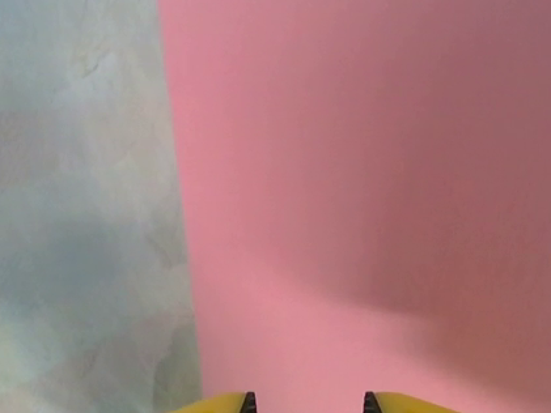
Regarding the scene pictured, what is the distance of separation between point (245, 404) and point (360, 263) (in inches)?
1.77

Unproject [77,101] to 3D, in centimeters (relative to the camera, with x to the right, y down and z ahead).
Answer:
(-6.2, -3.3, 16.6)

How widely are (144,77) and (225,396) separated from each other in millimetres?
93

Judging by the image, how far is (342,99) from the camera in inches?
4.22

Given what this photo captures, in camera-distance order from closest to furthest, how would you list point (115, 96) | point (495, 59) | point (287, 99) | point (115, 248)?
point (495, 59) → point (287, 99) → point (115, 96) → point (115, 248)

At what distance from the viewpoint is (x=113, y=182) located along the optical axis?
0.545ft

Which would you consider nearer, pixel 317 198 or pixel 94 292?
pixel 317 198

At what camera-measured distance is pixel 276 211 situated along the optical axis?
0.126m

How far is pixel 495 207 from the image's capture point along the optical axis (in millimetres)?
93

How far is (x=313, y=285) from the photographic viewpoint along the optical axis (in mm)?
126

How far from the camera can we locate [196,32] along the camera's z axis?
127 millimetres

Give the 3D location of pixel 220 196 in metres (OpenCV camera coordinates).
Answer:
(-0.014, -0.003, 0.137)

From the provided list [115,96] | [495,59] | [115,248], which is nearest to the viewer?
[495,59]

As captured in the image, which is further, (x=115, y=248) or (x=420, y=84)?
(x=115, y=248)

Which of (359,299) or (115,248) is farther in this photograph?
(115,248)

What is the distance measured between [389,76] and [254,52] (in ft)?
0.111

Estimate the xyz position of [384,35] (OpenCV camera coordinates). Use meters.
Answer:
(0.021, -0.032, 0.098)

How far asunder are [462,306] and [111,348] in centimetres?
14.1

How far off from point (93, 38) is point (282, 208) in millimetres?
78

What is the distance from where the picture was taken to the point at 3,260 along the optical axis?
9.27 inches

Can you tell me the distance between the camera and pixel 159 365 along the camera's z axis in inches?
7.06

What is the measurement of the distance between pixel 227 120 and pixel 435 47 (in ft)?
0.181

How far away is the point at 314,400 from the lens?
136mm
